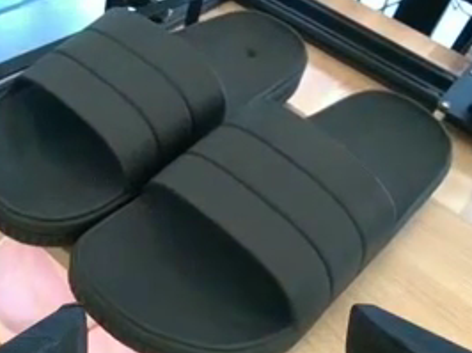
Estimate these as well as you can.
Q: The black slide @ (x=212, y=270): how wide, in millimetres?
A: Approx. 91 mm
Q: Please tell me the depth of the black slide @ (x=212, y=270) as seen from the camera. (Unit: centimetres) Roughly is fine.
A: Approx. 25 cm
